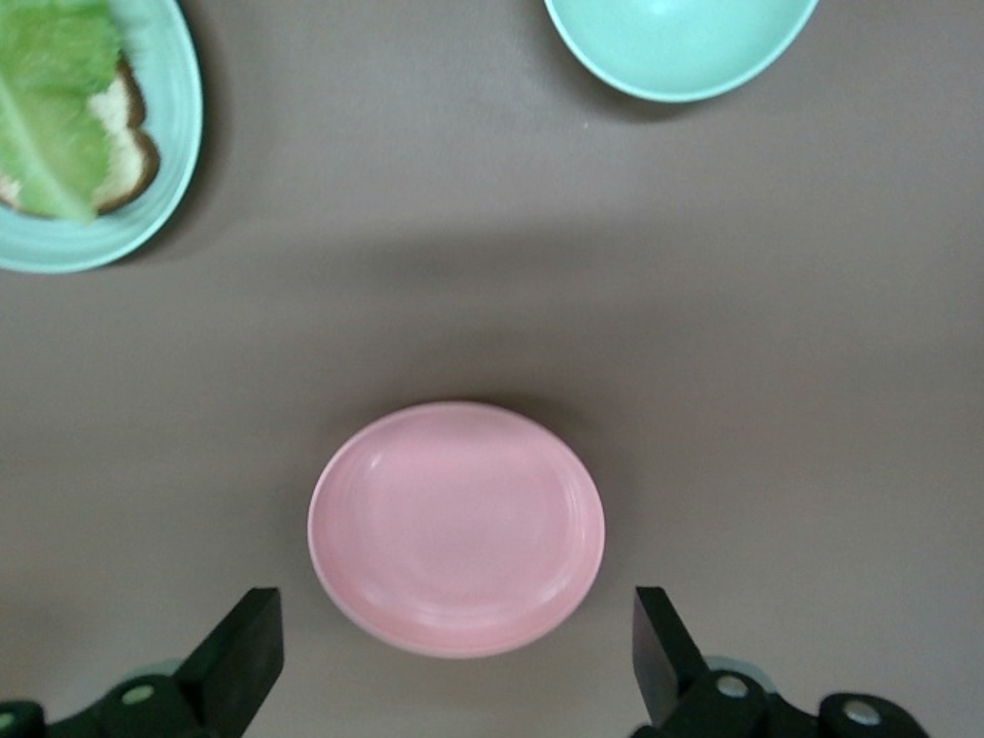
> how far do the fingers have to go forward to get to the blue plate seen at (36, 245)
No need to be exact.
About 7 in.
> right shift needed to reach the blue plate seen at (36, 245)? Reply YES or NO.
NO.
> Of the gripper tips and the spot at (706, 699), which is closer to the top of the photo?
The gripper tips.
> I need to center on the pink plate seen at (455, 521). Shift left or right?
Left.
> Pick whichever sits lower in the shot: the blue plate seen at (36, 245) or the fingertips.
The fingertips.
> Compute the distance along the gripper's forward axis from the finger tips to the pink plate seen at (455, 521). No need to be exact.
About 10 in.
